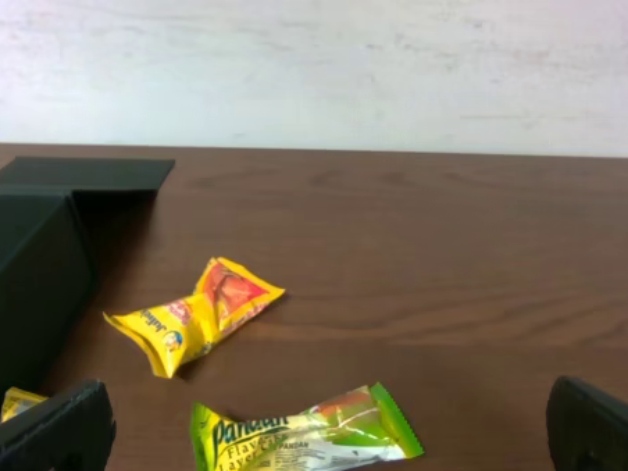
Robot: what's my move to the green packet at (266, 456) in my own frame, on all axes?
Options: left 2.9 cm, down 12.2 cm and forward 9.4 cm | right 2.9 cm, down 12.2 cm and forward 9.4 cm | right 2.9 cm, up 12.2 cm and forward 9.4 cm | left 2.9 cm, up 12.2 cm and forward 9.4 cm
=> left 2.9 cm, down 12.2 cm and forward 9.4 cm
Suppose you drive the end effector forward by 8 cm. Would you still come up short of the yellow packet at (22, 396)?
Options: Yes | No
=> Yes
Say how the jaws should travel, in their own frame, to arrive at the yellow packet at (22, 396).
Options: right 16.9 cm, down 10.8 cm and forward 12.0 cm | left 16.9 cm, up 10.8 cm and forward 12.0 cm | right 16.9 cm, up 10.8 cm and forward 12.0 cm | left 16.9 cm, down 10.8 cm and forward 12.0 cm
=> left 16.9 cm, down 10.8 cm and forward 12.0 cm
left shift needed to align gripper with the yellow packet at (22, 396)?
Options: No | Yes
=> Yes
